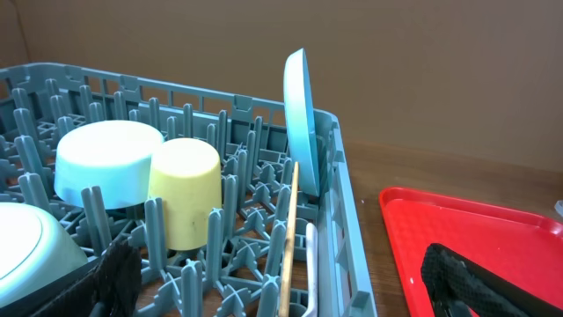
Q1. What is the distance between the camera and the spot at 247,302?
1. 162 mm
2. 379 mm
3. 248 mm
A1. 3. 248 mm

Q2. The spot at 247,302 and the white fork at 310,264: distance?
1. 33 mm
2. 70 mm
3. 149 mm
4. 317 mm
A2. 2. 70 mm

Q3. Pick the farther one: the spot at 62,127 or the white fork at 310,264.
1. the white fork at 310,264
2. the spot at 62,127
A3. 2. the spot at 62,127

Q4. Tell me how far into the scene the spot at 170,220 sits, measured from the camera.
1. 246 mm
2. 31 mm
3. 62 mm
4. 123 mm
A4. 1. 246 mm

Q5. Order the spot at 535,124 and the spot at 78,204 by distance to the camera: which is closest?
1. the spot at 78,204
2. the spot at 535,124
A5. 1. the spot at 78,204

